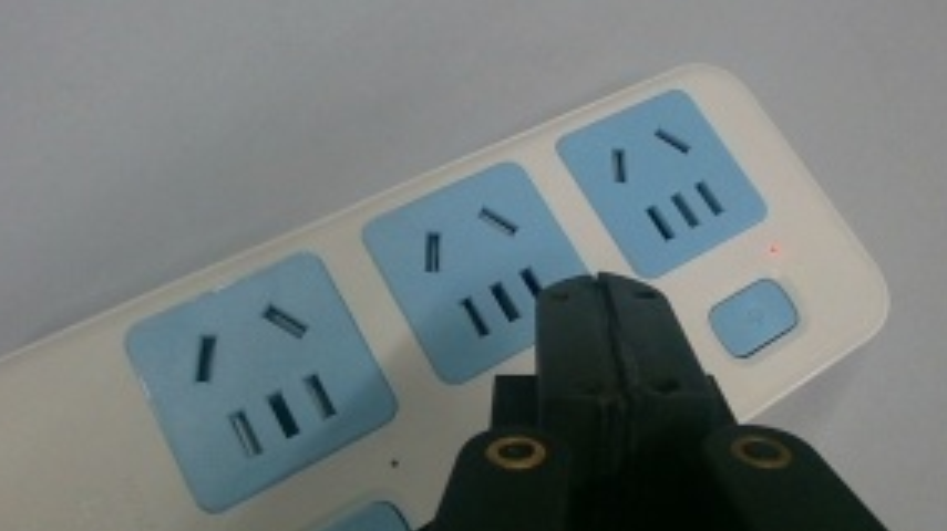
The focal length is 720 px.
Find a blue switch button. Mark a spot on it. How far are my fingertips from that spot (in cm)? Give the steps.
Where the fingertips would meet: at (590, 336), depth: about 11.4 cm
Blue switch button: at (752, 320), depth: about 14.0 cm
Ahead = object depth - fingertip depth = 14.0 - 11.4 = 2.6 cm
Right of the fingertips: about 3.4 cm
Down from the fingertips: about -0.1 cm
Distance = sqrt(ahead^2 + right^2 + down^2) = sqrt(2.6^2 + 3.4^2 + (-0.1)^2) = 4.3 cm
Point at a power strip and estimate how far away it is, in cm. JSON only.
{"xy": [323, 373], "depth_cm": 12.0}
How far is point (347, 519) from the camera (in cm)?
11.4
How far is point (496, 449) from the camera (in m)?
0.072
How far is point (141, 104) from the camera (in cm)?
16.6
